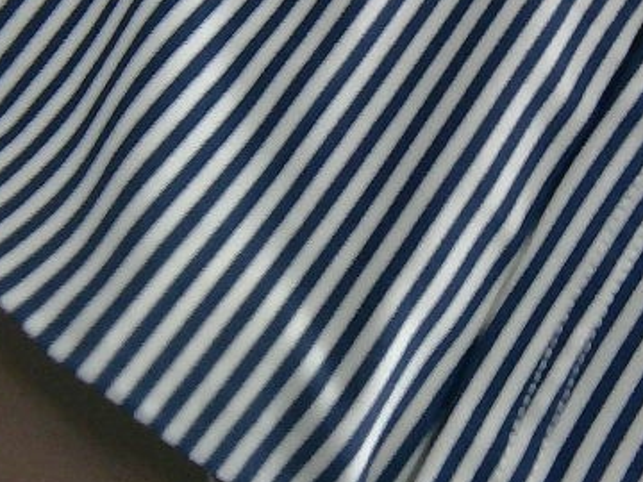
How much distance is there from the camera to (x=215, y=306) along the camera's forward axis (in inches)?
6.35

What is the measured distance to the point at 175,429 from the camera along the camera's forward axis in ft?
0.526

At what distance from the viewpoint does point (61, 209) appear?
166mm

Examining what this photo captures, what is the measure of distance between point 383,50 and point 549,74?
3.6cm

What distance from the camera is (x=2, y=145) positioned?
171 mm

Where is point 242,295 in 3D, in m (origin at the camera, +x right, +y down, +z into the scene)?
(-0.015, 0.010, 0.162)

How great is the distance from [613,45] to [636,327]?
0.060m

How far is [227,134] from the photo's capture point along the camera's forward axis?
16.5 centimetres

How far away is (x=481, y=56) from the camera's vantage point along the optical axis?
0.556 ft

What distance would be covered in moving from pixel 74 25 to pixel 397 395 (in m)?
0.101

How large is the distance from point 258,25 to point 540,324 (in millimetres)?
84

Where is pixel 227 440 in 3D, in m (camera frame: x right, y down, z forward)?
(-0.018, 0.038, 0.162)

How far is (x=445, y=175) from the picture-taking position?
0.167 metres

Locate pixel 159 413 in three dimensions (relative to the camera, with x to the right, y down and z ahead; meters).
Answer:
(-0.030, 0.032, 0.160)

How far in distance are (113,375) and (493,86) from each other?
0.309 feet

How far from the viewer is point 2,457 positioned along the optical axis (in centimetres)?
17.8

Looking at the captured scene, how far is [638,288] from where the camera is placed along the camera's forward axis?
0.167m

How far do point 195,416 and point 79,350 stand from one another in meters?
0.025
